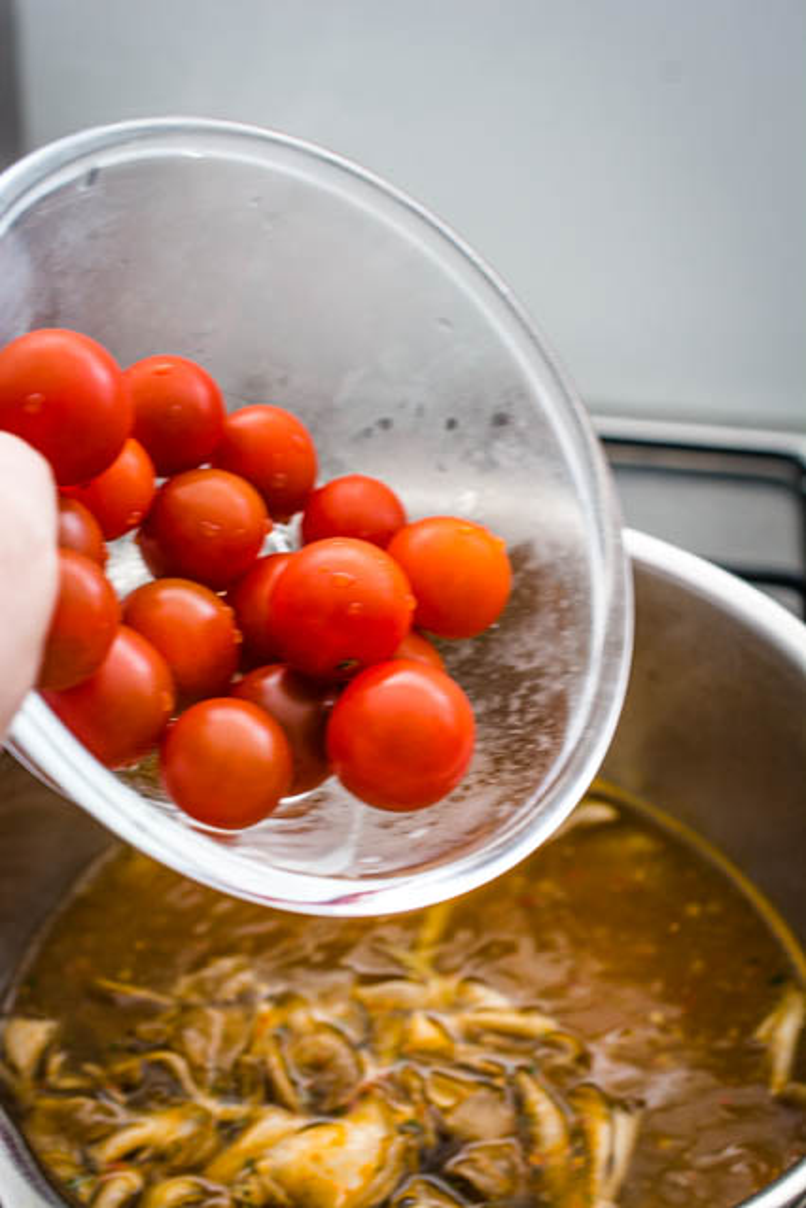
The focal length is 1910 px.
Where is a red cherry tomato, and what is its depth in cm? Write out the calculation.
Pixel: (402, 736)
Endpoints: (369, 804), (432, 668)
Apparent size = sqrt((432 - 369)^2 + (804 - 668)^2) = 150 px
Physical size ≈ 2.7 cm
Depth = focal length * physical size / apparent size = 1910 * 2.7 / 150 = 34.4 cm
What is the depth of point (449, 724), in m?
0.344
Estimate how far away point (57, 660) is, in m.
0.315
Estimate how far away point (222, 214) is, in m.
0.390
